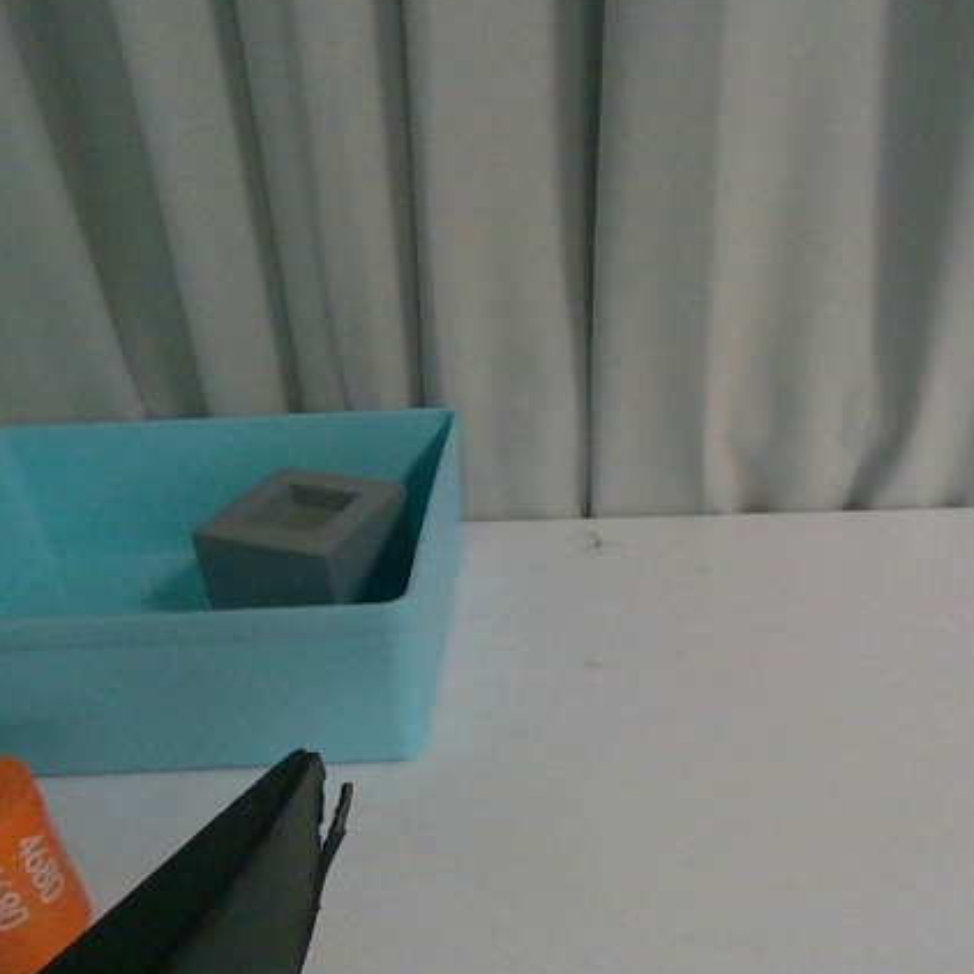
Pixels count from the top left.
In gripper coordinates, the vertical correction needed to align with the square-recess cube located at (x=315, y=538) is 6.9 inches down.
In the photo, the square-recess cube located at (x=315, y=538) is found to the left of the gripper.
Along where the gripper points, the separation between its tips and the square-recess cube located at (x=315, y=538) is 14.2 inches.
